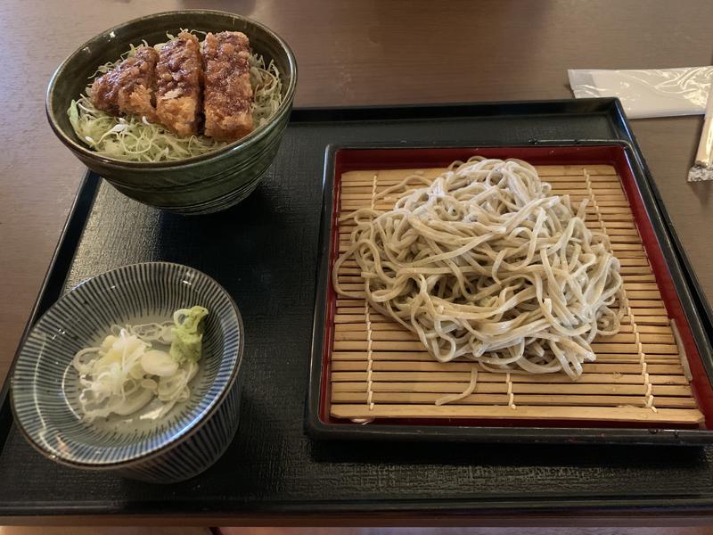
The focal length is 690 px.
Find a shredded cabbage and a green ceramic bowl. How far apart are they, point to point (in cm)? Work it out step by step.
Shredded cabbage: pixel (156, 135), depth: about 41.4 cm
Green ceramic bowl: pixel (185, 174), depth: about 38.3 cm
Offset across the image: about 3.8 cm
Depth offset = 41.4 - 38.3 = 3.1 cm
Straight-line distance = sqrt(offset across the image^2 + depth offset^2) = sqrt(3.8^2 + 3.1^2) = 4.9 cm
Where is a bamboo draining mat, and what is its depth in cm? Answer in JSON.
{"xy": [602, 384], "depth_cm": 37.3}
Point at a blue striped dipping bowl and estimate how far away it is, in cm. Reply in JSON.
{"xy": [133, 432], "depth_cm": 33.4}
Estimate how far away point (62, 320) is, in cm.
35.2
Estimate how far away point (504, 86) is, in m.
0.553
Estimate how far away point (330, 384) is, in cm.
38.0
